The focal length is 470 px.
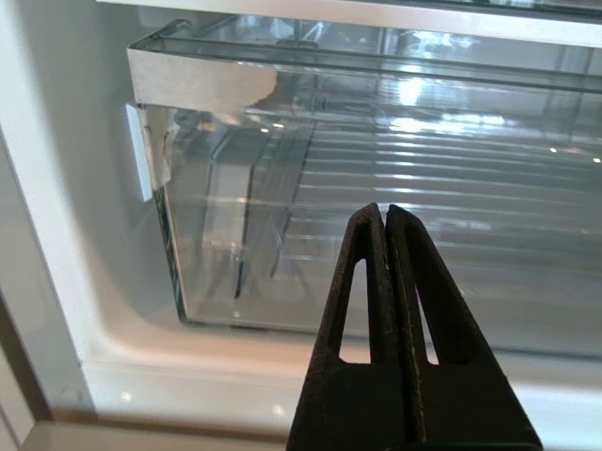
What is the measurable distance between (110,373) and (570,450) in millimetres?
263

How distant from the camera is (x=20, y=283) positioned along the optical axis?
24.4 centimetres

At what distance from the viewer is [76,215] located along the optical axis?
229 mm

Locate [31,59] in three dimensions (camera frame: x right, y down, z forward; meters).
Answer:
(-0.104, -0.064, 0.193)

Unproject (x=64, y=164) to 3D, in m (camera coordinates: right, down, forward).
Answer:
(-0.104, -0.027, 0.218)

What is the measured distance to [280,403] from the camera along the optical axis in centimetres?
26.1

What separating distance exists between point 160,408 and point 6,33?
0.193m

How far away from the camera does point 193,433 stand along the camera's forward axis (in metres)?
0.266

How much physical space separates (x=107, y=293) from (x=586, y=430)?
0.272 meters

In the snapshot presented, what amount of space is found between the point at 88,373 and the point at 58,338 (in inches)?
1.01

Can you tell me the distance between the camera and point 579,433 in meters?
0.247

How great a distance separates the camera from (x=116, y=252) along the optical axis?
0.247m

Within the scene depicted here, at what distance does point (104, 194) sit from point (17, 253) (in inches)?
1.98

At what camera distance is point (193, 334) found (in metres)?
0.263

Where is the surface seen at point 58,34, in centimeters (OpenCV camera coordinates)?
(-9.4, -7.5, 19.4)

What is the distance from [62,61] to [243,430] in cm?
20.2

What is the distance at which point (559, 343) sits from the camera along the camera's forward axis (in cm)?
24.7

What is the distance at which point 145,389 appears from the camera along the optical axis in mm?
266
